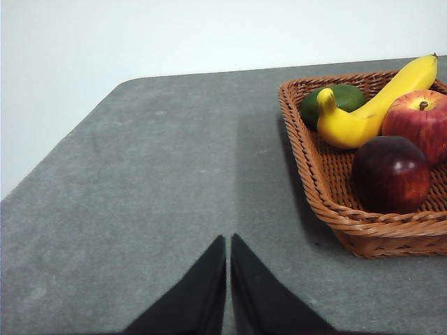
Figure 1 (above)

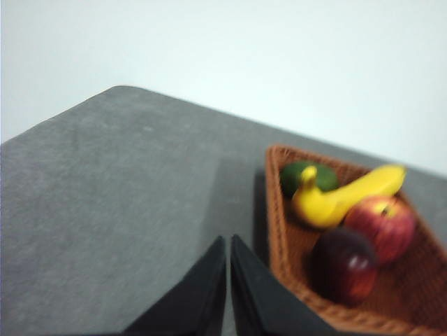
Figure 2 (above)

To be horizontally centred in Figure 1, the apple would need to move left.
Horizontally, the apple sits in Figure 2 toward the right.
